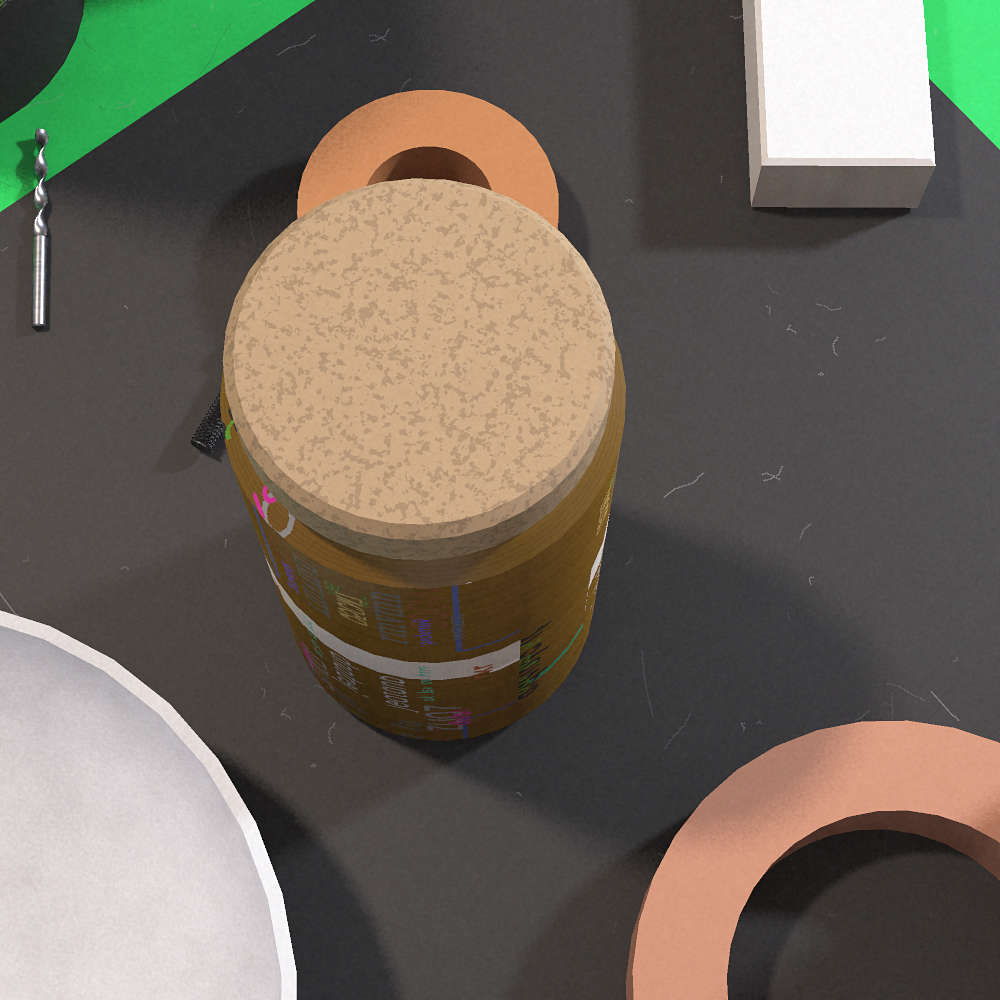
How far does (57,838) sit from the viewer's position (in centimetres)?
44.5

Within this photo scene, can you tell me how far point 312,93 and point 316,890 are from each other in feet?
0.673

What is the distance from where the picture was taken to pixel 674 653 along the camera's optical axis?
1.535 ft

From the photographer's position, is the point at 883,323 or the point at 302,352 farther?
the point at 883,323

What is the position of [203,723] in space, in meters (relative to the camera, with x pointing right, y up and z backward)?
(-0.069, -0.052, -0.462)

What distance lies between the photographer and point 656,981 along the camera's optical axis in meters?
0.420

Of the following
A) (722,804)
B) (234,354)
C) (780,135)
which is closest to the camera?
(234,354)

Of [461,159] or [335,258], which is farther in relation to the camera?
[461,159]

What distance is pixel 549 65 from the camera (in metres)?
0.520

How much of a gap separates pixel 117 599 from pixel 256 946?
0.099m

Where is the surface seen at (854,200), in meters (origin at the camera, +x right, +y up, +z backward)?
(0.089, 0.075, -0.501)

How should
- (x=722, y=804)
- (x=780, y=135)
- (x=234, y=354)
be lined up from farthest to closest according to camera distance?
(x=780, y=135), (x=722, y=804), (x=234, y=354)

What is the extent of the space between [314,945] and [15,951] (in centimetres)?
6.6

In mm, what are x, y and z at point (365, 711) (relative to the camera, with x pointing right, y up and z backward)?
(-30, -47, -444)

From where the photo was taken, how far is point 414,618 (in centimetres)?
35.8

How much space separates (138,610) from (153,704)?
64mm

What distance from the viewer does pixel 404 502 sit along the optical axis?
0.324 m

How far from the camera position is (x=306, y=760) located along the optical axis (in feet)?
1.507

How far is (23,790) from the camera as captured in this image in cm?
44.6

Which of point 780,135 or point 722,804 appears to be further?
point 780,135

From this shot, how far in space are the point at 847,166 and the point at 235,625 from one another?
0.605 ft

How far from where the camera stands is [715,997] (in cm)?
41.9

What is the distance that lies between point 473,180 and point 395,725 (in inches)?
5.56
